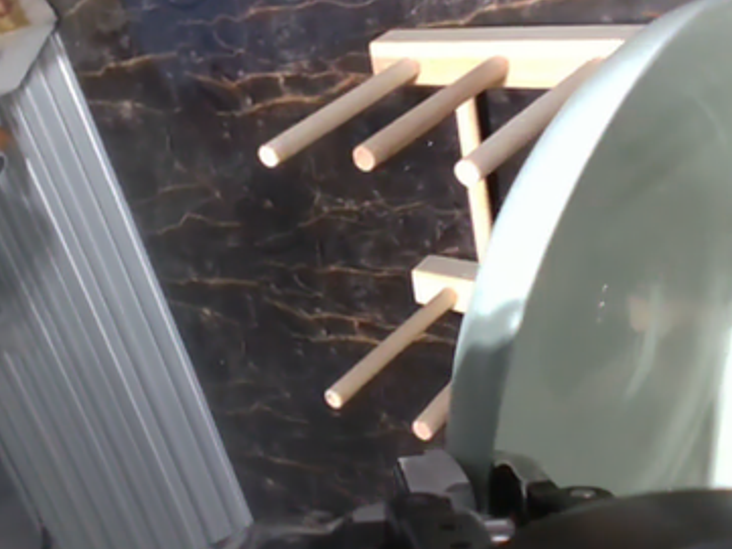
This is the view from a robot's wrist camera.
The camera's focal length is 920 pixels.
Q: Tell me the distance from the camera to the point at (x=420, y=387).
A. 51.9cm
B. 106.5cm
C. 12.3cm
D. 25.3cm
A: A.
Q: Tell me the distance from the camera to the point at (x=144, y=92).
A. 26.5cm
B. 53.1cm
C. 212.7cm
D. 106.3cm
A: B.
Q: Tell me the distance from the camera to the point at (x=203, y=387).
A. 65.8cm
B. 138.6cm
A: A.
Q: Tell me the distance from the camera to the point at (x=430, y=264).
A. 79.4cm
B. 25.6cm
C. 45.0cm
A: C.
Q: Tell me the distance from the camera to the point at (x=201, y=142).
A. 52.4cm
B. 14.5cm
C. 27.6cm
A: A.
Q: Tell me the distance from the camera to the point at (x=335, y=329).
A. 53.8cm
B. 33.0cm
C. 20.3cm
D. 12.5cm
A: A.
